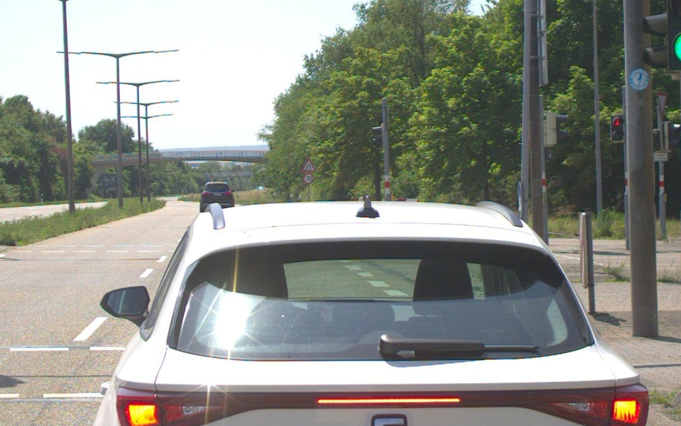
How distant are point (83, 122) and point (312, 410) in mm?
65700

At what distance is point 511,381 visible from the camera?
484cm

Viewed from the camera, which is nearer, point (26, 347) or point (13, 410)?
point (13, 410)

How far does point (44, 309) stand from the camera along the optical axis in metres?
21.7

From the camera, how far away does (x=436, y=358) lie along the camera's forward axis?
16.0 ft

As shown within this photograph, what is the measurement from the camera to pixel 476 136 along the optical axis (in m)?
63.7

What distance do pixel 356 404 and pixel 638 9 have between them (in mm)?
56987

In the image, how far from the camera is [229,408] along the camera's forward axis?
15.6ft

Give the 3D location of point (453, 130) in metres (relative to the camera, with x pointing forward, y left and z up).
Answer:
(64.17, -4.00, 2.89)

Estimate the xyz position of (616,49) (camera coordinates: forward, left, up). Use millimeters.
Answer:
(61337, -9292, 5450)

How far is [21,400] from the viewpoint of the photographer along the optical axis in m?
12.6

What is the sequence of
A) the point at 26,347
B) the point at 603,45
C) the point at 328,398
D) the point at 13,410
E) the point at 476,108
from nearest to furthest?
the point at 328,398 < the point at 13,410 < the point at 26,347 < the point at 603,45 < the point at 476,108

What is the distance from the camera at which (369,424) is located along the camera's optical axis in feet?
15.7

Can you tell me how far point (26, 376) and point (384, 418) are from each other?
978cm

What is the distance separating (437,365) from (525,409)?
0.86 feet

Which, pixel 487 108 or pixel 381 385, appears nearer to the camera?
pixel 381 385

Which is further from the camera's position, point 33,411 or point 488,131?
point 488,131

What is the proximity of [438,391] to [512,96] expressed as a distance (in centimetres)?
5968

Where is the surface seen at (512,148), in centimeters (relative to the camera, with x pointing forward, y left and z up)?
(6426, -609, 227)

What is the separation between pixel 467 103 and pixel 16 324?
1913 inches

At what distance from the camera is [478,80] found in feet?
216

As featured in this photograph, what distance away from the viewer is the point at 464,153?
65.4m

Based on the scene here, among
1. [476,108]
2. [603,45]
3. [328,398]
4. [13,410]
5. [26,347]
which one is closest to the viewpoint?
[328,398]
